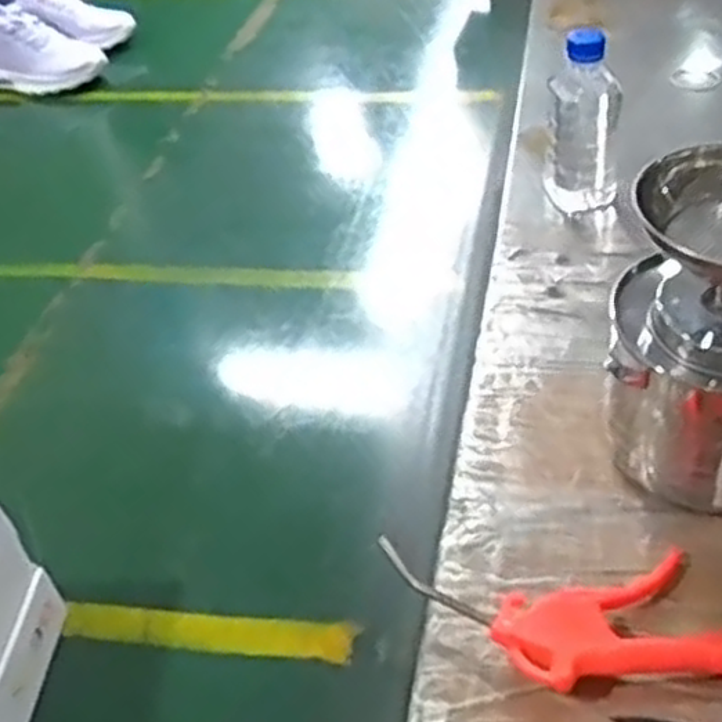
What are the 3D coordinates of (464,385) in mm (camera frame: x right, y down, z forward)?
(80, 18, 717)

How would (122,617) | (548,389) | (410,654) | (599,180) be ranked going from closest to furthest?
(410,654)
(122,617)
(548,389)
(599,180)

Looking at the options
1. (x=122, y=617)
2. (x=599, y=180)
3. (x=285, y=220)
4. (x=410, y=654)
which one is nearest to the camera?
(x=410, y=654)

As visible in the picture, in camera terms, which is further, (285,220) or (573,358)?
(285,220)

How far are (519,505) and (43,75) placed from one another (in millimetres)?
940

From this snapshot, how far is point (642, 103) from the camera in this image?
115.1cm

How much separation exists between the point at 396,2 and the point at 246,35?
24.4 cm

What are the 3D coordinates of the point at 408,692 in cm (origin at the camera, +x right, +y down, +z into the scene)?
(2.8, 18.5, 54.2)

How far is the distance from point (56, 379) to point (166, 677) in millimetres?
291

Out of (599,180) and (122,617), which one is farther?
(599,180)

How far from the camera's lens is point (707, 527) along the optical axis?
585 millimetres

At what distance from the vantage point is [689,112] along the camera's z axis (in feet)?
3.738

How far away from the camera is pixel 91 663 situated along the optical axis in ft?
1.982

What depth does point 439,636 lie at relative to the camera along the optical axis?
0.555m

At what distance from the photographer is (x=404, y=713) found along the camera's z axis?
533 mm

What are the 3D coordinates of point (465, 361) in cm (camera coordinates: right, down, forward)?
(8.3, 0.0, 73.5)

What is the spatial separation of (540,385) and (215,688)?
0.304m

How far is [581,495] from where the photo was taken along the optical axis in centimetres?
63.0

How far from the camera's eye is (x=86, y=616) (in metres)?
0.630

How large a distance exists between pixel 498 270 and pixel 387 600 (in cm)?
33.1

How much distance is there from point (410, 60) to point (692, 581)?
850mm

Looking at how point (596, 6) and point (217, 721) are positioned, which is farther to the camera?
point (596, 6)

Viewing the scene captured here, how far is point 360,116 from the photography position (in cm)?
108.4
